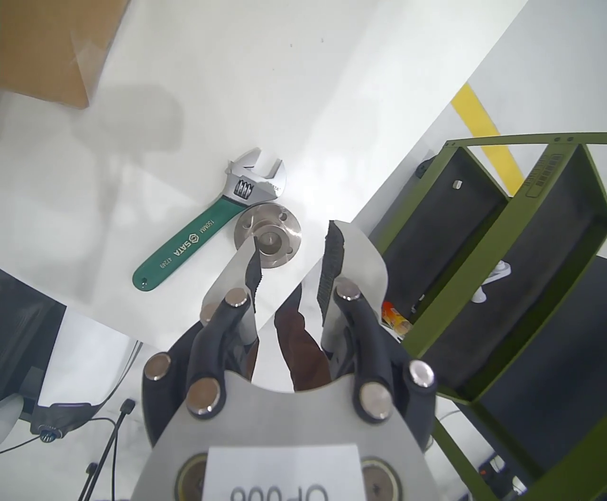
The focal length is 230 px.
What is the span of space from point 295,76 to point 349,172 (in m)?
0.083

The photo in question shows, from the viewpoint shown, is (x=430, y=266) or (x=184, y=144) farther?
(x=430, y=266)

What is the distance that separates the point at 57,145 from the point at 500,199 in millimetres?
1147

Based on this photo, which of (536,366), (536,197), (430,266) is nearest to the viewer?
(536,197)

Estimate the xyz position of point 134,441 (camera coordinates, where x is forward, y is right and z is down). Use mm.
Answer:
(938, -719, 886)

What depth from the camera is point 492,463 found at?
1607 millimetres

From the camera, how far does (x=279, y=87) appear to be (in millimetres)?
162

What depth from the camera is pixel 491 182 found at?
0.758m

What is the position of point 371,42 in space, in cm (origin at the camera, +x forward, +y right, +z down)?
(16.2, 5.7, -15.0)

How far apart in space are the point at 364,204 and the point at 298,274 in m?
0.088

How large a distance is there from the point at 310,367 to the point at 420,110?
2.010 ft

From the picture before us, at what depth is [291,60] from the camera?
0.157 m

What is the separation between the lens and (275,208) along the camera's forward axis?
0.591 feet

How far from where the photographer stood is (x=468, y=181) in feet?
2.535

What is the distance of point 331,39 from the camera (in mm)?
157

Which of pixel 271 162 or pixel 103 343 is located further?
pixel 103 343

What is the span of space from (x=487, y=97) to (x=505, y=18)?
965mm

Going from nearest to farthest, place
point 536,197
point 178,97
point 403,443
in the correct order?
1. point 403,443
2. point 178,97
3. point 536,197

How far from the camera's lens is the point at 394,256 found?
0.808 metres

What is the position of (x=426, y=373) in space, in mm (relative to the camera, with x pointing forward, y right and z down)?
(65, 38, 39)

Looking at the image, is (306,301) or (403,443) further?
(306,301)

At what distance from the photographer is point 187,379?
0.061 metres

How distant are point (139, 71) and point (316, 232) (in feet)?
0.567
